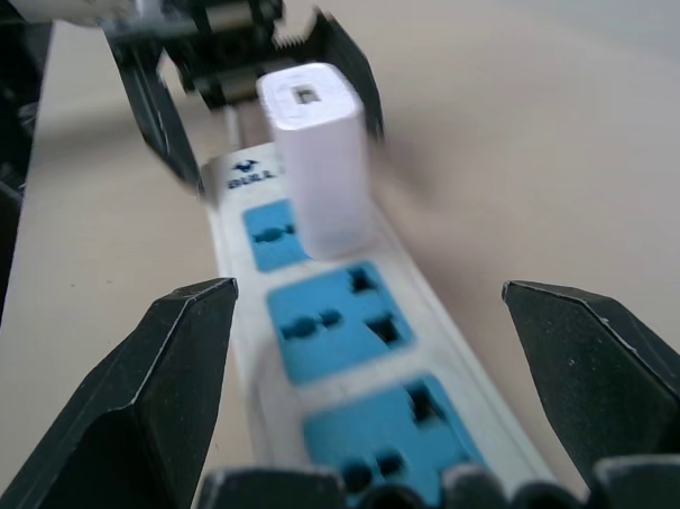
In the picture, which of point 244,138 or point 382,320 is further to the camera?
point 244,138

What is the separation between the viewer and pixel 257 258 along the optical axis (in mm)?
145

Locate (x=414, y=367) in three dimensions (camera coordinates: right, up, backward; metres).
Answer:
(0.020, -0.030, -0.120)

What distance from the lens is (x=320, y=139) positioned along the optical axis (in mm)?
116

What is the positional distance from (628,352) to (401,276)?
0.263ft

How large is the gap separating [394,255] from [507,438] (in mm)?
65

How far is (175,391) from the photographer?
6.6 cm

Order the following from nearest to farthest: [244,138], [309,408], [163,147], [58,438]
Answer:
[58,438] → [309,408] → [163,147] → [244,138]

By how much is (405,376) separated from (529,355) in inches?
1.36

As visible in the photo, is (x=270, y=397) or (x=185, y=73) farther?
(x=185, y=73)

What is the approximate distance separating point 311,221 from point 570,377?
83mm

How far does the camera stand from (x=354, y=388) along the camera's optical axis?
0.115 meters

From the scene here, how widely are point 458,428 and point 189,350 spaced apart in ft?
0.227

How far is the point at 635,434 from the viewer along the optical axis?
6.5cm

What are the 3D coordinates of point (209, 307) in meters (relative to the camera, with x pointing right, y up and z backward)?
(-0.025, -0.010, -0.086)

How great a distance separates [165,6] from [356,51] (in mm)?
82

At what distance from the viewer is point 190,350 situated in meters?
0.072

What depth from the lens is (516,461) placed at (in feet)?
0.338

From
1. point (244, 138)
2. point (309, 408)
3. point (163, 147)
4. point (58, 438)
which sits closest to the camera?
point (58, 438)

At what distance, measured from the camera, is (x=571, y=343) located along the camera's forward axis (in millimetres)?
79

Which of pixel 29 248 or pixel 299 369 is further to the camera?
pixel 29 248

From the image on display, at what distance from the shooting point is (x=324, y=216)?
0.136m

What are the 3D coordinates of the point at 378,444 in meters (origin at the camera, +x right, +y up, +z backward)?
(0.009, -0.046, -0.107)
